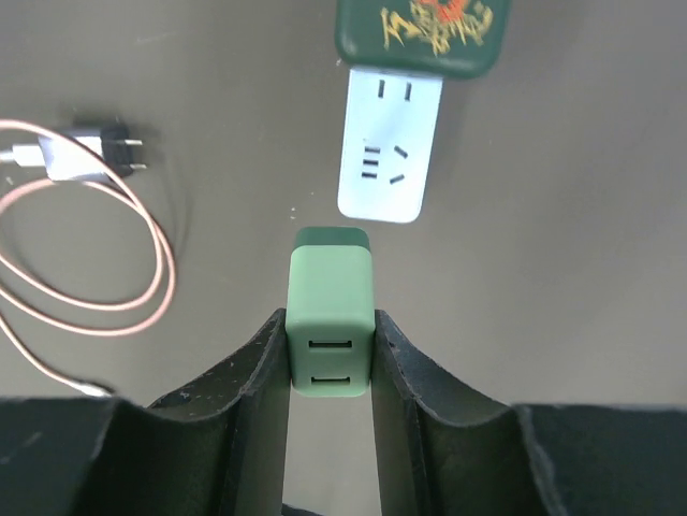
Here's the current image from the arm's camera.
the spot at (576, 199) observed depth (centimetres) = 24.3
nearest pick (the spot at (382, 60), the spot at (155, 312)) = spot at (382, 60)
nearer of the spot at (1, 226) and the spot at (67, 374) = spot at (1, 226)
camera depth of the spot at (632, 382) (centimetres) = 29.3
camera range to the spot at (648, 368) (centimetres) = 28.7
